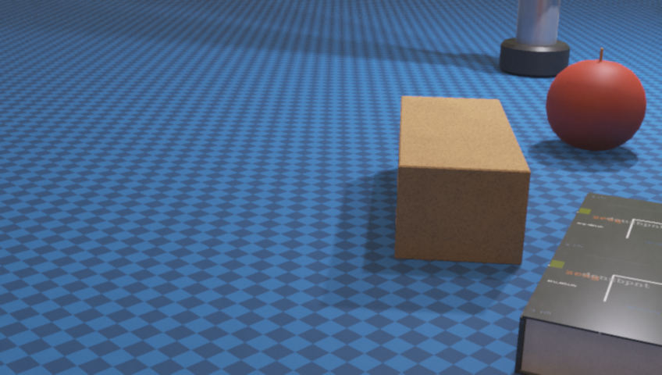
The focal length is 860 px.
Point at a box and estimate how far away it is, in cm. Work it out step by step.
Pixel: (460, 183)
Endpoints: (397, 177), (529, 183)
Apparent size = √((529 - 397)² + (183 - 177)²) = 132 px
Real size ≈ 7.1 cm
Depth = focal length × real size / apparent size = 860 × 7.1 / 132 = 46.3 cm
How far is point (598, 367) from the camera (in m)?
0.36
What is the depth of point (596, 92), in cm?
66.0
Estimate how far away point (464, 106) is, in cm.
60.1
